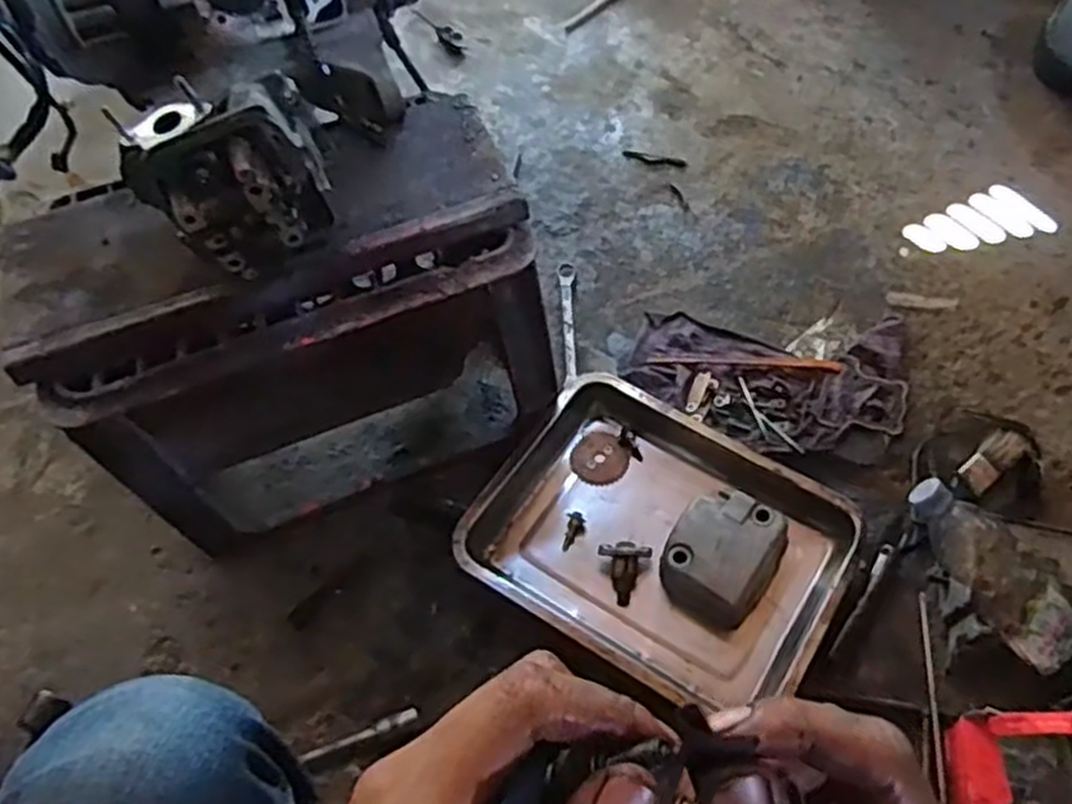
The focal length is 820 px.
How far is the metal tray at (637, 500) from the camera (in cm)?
82.4
